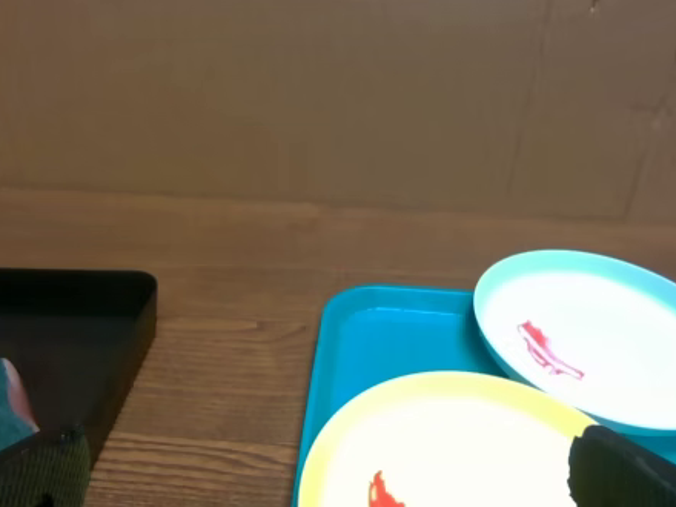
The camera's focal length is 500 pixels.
Q: Would a rightward motion of the gripper carry it away from the yellow-green plate near (453, 457)?
A: no
Q: Where is the light blue plate near (615, 340) relative to the tray near (369, 340) in the image, left or right?
A: right
Q: The yellow-green plate near (453, 457) doesn't move. Which direction in the frame, up or down, does the light blue plate near (615, 340) have to travel to reach it?
A: down
Q: From the tray near (369, 340), which vertical direction in the image leads to the yellow-green plate near (453, 457)? Say up or down.
A: down
